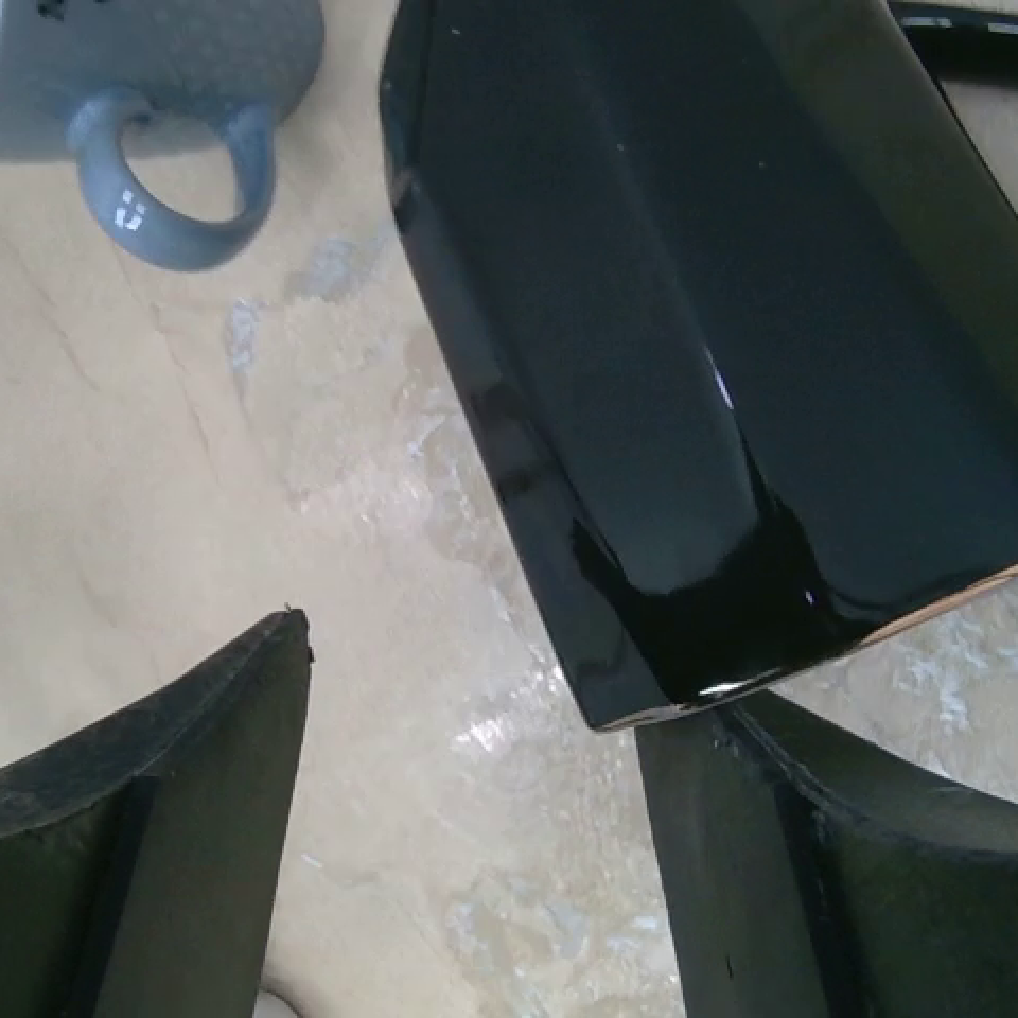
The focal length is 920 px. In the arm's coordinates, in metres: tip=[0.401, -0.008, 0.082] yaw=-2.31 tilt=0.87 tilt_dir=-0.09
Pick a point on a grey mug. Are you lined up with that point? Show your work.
Grey mug: at (170, 75)
Where the gripper would land, going straight down: (639, 602)
Error right in the image ≈ -0.072 m
Error up in the image ≈ 0.107 m
Image right, in the arm's axes = (cos(yaw), sin(yaw)) = (cos(-2.31), sin(-2.31)) = (-0.674, -0.739)
Image up, in the arm's axes = (-sin(yaw), cos(yaw)) = (0.739, -0.674)
Move = error right × image right + error up × image up = -0.072 × (-0.674, -0.739) + 0.107 × (0.739, -0.674) = (0.128, -0.019) m
Goal = tip + move = (0.401, -0.008) + (0.128, -0.019) = (0.529, -0.027) m
Length of the move = √(0.128² + (-0.019)²) = 0.129 m
Lined up (within 0.02 m)? 0.129 ≥ 0.02, so no
